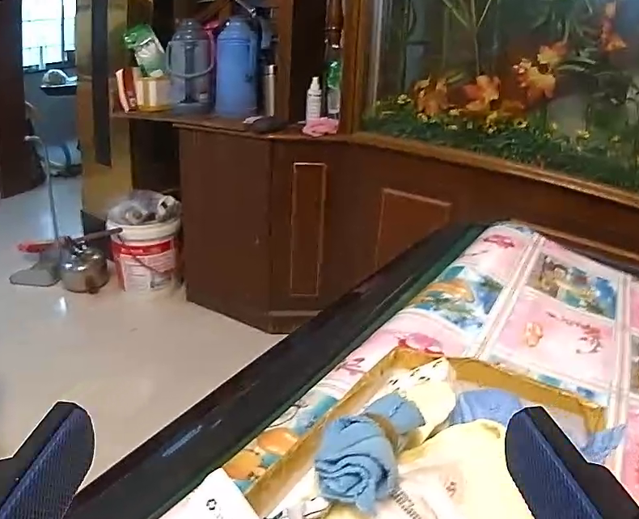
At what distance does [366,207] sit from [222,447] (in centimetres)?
132.1

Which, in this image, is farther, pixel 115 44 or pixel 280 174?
pixel 115 44

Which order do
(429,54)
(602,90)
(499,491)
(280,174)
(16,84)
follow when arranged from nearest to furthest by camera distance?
(499,491) → (602,90) → (429,54) → (280,174) → (16,84)

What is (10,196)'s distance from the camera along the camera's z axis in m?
3.100

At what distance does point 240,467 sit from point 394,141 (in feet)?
4.246

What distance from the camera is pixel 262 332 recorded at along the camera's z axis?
181.1 cm

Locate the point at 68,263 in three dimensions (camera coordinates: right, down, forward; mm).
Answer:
(-1089, 13, 1980)

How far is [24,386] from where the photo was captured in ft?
4.549

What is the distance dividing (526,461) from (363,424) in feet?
0.512

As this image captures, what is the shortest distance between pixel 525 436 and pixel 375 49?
155.9 cm

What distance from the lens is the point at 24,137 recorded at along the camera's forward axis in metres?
3.116

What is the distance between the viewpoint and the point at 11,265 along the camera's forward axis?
2140 millimetres

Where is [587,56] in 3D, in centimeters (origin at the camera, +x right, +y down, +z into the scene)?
(74.2, -56.4, 115.5)

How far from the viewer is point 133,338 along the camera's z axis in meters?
1.703

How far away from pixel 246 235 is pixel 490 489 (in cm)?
150.8

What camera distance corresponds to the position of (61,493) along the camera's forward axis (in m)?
0.081

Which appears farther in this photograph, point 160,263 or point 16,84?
point 16,84

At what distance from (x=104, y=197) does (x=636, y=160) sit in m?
2.136

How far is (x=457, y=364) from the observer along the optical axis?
376mm

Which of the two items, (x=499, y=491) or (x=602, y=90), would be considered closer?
(x=499, y=491)

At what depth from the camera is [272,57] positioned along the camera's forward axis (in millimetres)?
1632

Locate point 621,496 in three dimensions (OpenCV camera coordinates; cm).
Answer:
(5.4, 4.1, 6.9)

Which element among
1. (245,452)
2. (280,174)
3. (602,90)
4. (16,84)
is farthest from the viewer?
(16,84)
